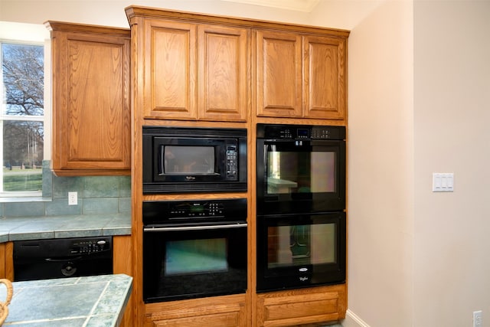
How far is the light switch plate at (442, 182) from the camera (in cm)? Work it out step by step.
Opposite edges: (432, 182), (454, 182)
Real size ~ 13.1 cm
Size in the image = 454 - 432 = 22 px
Focal length ~ 270 px
Distance = focal length * real size / size in the image = 270 * 13.1 / 22 = 160.8 cm
